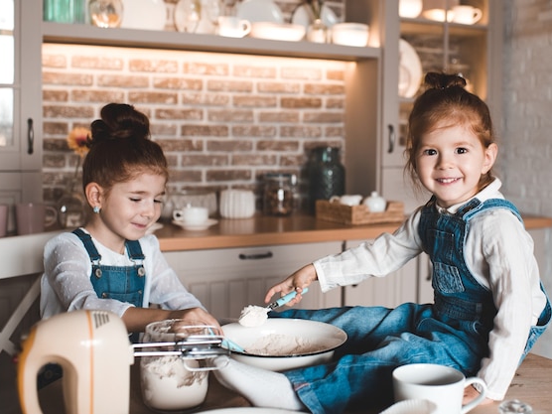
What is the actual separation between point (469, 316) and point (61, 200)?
6.62ft

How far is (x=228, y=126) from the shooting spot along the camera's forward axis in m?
3.57

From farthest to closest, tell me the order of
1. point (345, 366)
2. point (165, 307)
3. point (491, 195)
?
point (165, 307)
point (491, 195)
point (345, 366)

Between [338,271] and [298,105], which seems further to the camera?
[298,105]

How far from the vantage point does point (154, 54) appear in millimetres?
3359

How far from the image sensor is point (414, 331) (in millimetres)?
1465

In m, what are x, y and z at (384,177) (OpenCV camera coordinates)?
(0.53, -0.14, 3.50)

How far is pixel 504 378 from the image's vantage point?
1215mm

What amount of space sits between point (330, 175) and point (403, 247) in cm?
190

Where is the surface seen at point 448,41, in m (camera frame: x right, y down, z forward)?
(0.87, -0.84, 3.66)

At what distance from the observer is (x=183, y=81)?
11.3ft

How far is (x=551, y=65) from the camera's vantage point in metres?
3.49

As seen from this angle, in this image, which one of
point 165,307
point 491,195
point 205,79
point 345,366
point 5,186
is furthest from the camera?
point 205,79

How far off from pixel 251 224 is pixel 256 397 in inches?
82.6

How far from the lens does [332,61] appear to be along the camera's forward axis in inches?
147

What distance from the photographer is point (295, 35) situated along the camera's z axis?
11.0 feet

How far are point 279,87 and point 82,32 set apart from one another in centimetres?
109

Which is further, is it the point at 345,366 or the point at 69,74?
the point at 69,74

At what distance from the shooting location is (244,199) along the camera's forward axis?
3.36 meters

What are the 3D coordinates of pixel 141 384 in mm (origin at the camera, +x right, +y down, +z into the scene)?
(-218, 288, 1175)

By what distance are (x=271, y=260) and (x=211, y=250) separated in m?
0.26

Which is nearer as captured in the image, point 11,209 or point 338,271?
point 338,271

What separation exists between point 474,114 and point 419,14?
225 centimetres
